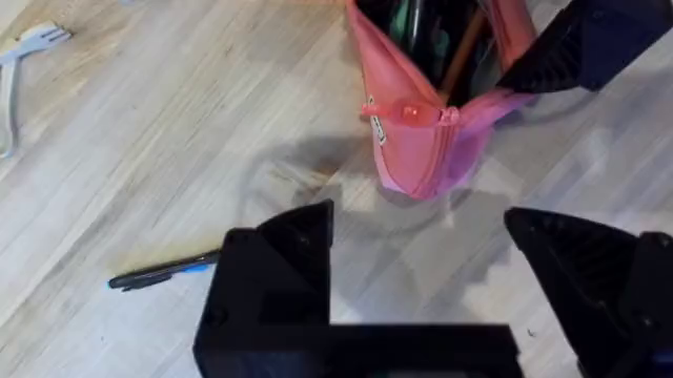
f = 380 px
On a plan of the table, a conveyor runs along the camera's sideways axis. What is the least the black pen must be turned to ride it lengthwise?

15 degrees

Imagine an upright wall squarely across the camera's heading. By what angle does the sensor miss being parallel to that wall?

87 degrees

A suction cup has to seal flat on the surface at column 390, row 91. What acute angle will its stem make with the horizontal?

47 degrees

